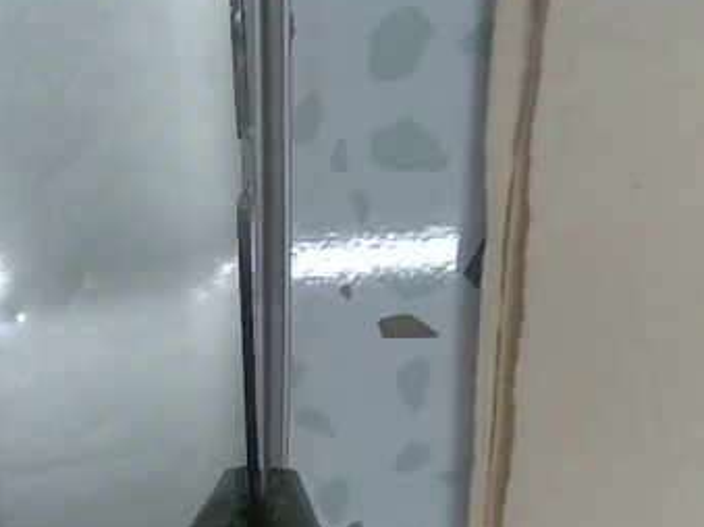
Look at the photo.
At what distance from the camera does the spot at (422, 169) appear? The depth of the spot at (422, 169) is 8.6 in.
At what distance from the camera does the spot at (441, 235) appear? The depth of the spot at (441, 235) is 8.9 in.
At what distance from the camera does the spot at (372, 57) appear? The depth of the spot at (372, 57) is 8.1 in.
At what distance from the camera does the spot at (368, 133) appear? The depth of the spot at (368, 133) is 8.3 in.
